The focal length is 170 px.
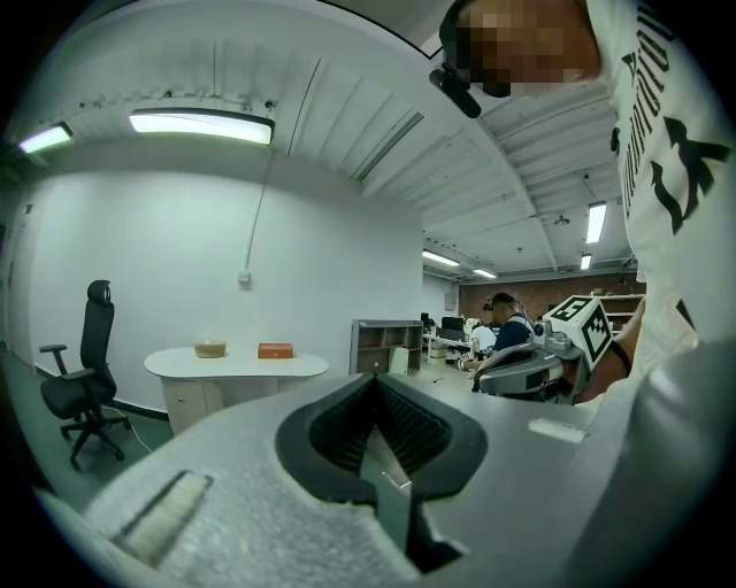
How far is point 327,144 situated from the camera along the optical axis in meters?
1.266

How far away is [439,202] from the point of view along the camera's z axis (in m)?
2.056

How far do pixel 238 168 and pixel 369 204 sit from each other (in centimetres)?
137.1

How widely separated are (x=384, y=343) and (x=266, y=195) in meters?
1.813

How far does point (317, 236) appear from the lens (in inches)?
60.39

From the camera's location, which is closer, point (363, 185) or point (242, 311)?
point (242, 311)

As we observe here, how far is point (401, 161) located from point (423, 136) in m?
0.272

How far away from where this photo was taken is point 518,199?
159.3 cm

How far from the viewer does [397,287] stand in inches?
78.48

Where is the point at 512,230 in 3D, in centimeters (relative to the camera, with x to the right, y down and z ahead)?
(238.0, -100.9, 231.6)

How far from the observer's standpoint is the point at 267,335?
4.236ft

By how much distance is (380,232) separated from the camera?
1891 mm

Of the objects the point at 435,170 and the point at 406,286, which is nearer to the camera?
the point at 435,170

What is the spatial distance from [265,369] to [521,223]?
3.518m

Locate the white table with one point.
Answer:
(236, 364)

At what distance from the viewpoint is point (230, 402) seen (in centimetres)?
108.1

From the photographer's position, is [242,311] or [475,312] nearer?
[242,311]

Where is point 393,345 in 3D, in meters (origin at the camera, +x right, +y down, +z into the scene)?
(0.269, 0.593, 1.824)
